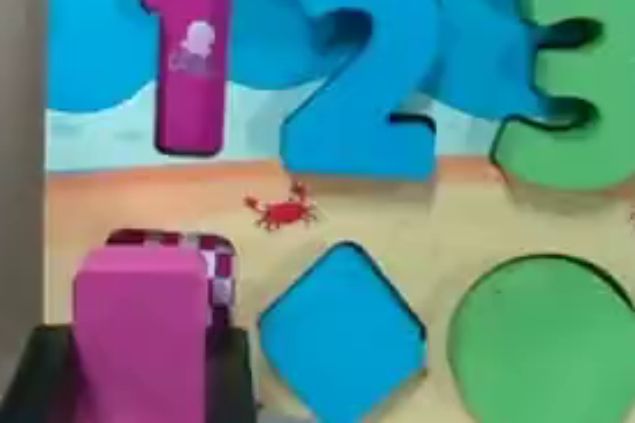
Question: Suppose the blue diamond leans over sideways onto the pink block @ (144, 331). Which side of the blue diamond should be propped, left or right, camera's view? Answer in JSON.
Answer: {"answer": "left"}

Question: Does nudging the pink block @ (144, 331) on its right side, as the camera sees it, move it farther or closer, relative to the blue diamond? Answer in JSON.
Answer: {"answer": "farther"}

